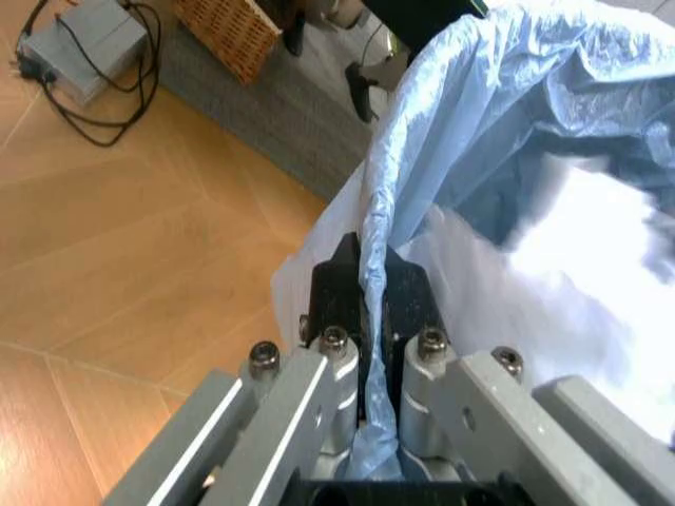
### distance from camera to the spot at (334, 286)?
101 mm

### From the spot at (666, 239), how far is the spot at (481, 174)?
94 mm

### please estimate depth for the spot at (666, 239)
168 mm

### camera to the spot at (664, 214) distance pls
165 mm

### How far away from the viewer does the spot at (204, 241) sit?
859 mm

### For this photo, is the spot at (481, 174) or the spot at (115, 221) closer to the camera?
the spot at (481, 174)

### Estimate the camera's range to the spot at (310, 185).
1124 mm

